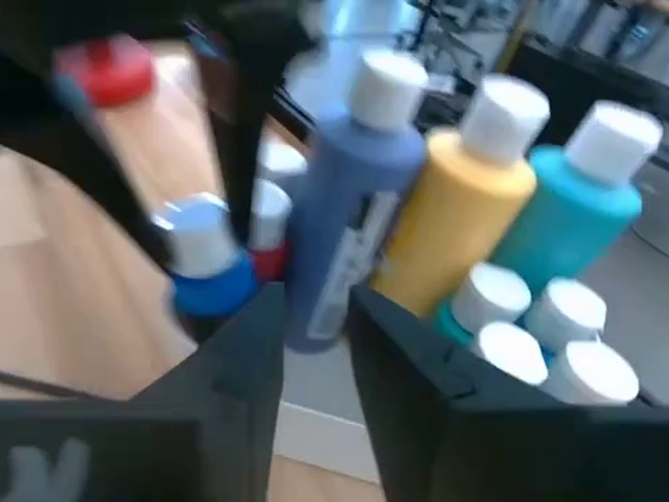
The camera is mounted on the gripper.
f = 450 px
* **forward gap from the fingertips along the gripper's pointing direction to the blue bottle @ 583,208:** 0.085 meters
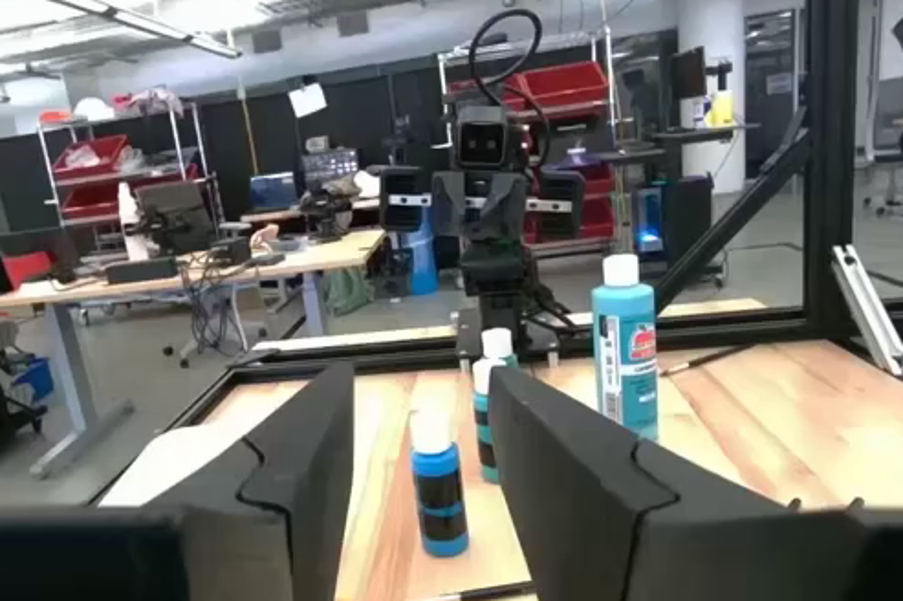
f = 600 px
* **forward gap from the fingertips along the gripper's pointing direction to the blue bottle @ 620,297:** 0.320 meters
